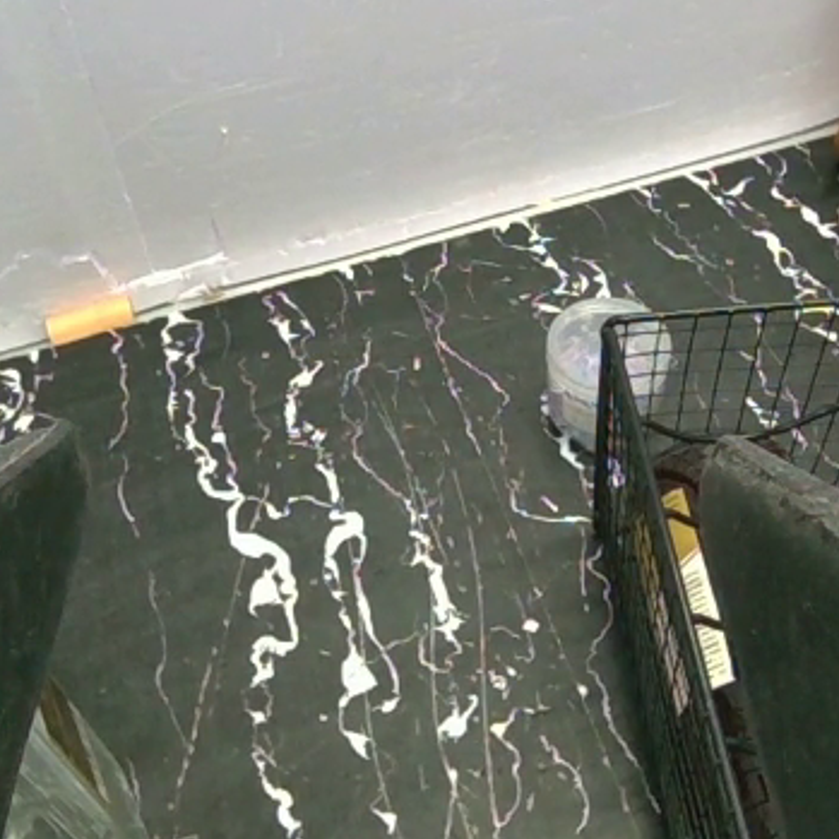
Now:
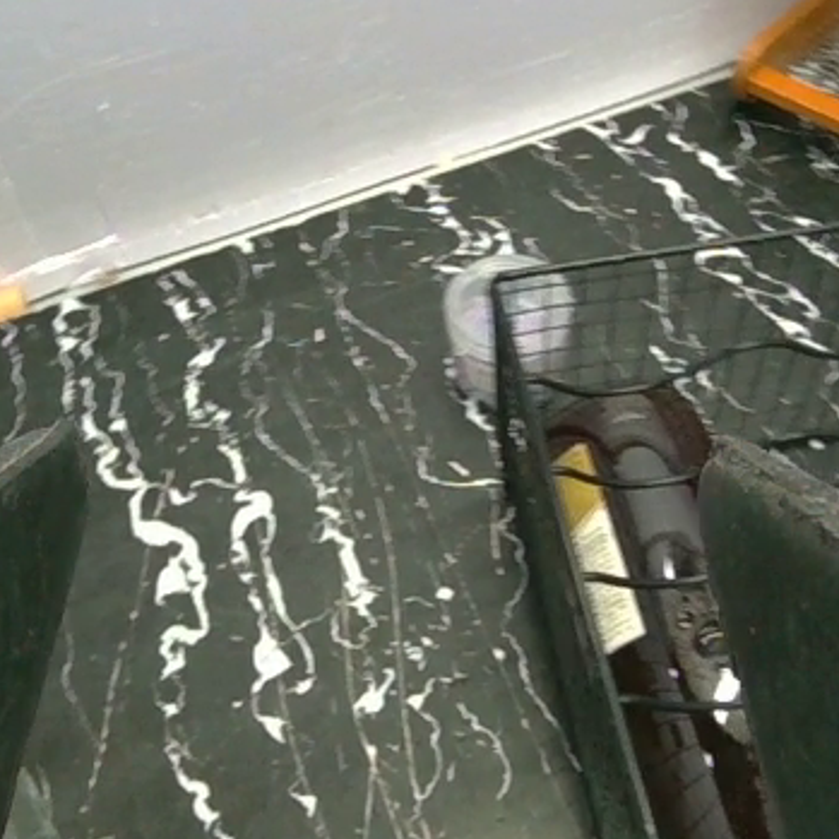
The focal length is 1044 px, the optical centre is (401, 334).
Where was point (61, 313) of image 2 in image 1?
[167, 326]
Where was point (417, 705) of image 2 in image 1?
[499, 733]
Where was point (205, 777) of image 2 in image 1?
[289, 786]
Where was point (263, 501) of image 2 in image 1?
[355, 521]
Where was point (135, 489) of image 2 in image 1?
[232, 501]
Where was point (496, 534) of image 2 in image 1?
[584, 571]
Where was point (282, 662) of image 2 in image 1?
[368, 680]
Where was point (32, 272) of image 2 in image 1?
[142, 284]
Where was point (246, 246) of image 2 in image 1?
[348, 272]
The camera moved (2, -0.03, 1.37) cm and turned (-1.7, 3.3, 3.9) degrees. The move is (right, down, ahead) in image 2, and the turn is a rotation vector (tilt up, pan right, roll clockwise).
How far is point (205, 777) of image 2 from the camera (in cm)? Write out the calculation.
In image 1: (289, 786)
Lens distortion: small
With the camera's turn undone = (289, 786) rotated by (1.7, -3.3, -3.9) degrees = (259, 761)
Disparity in x = 259 − 205 = 54 px
Pixels from centre = 259 − 401 = -142 px
Depth = (focal length × move right − pixels from centre × move ahead) / disparity = (1044 × 2 − (-142) × 1.37) / 54 = (2088 − (-194.54)) / 54 = 2282.54 / 54 = 42.3 cm
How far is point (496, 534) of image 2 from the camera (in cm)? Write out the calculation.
In image 1: (584, 571)
Lens distortion: small
With the camera's turn undone = (584, 571) rotated by (1.7, -3.3, -3.9) degrees = (536, 526)
Disparity in x = 536 − 496 = 40 px
Pixels from centre = 536 − 401 = 135 px
Depth = (focal length × move right − pixels from centre × move ahead) / disparity = (1044 × 2 − 135 × 1.37) / 40 = (2088 − 184.95) / 40 = 1903.05 / 40 = 47.6 cm
